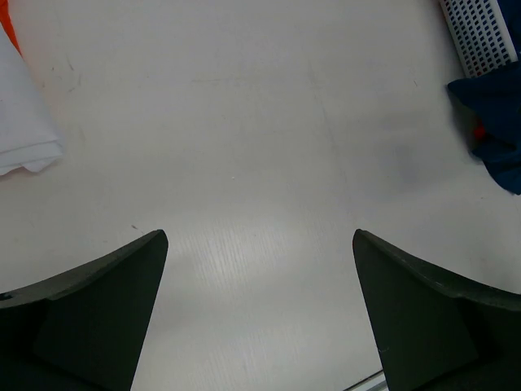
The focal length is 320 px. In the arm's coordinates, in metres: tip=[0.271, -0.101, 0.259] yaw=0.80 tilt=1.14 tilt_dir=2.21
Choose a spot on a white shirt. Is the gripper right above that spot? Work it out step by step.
White shirt: pixel (24, 122)
Where the gripper would land: (192, 260)
Gap right in the image ≈ -0.170 m
Gap up in the image ≈ 0.122 m
Image right, in the arm's axes = (cos(yaw), sin(yaw)) = (cos(0.80), sin(0.80)) = (0.697, 0.717)
Image up, in the arm's axes = (-sin(yaw), cos(yaw)) = (-0.717, 0.697)
Move = gap right × image right + gap up × image up = -0.170 × (0.697, 0.717) + 0.122 × (-0.717, 0.697) = (-0.206, -0.037) m
Target = tip + move = (0.271, -0.101) + (-0.206, -0.037) = (0.065, -0.138) m
Distance to move = √((-0.206)² + (-0.037)²) = 0.209 m
Lined up (within 0.02 m)? 0.209 ≥ 0.02, so no
